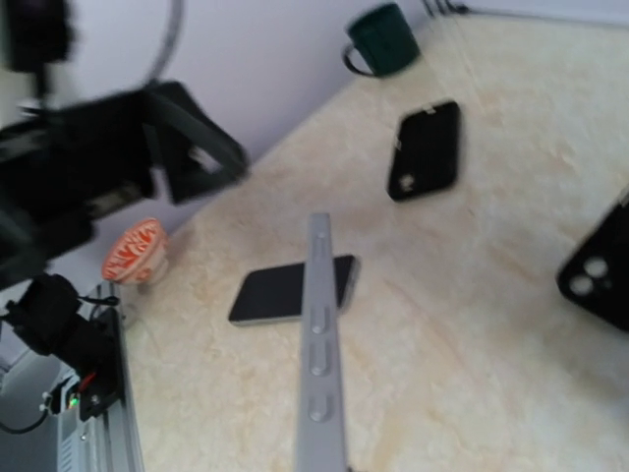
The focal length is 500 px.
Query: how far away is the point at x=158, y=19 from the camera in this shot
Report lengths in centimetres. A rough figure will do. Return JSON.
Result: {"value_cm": 69}
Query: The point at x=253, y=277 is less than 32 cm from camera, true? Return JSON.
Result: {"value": false}
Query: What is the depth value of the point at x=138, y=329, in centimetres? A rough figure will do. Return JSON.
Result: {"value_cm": 64}
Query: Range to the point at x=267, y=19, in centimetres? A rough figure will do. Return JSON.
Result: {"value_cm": 75}
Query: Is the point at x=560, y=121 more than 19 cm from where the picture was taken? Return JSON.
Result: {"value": true}
